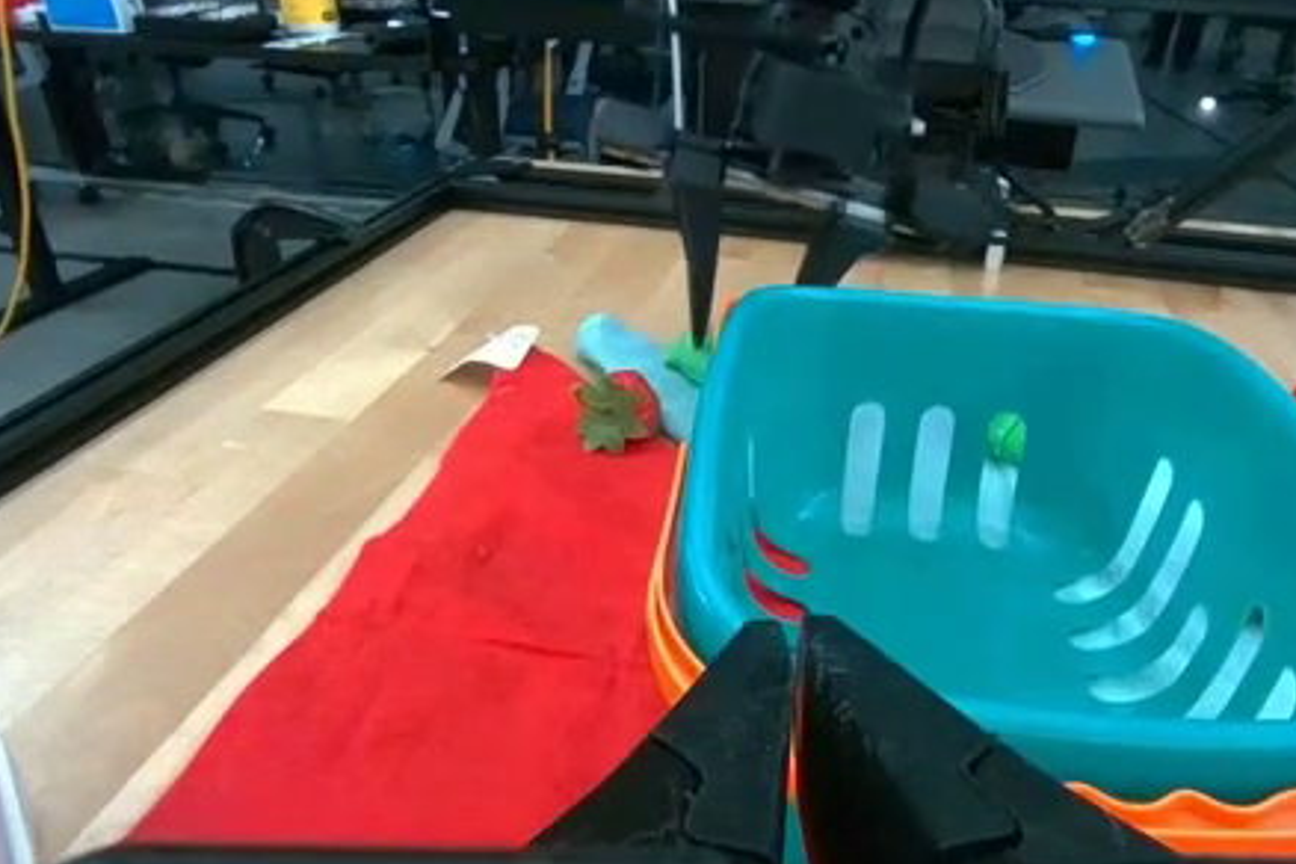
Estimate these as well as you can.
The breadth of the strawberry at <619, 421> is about 3 centimetres.
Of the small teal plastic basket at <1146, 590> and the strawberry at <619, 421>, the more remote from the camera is the strawberry.
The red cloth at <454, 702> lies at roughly 28 centimetres from the camera.
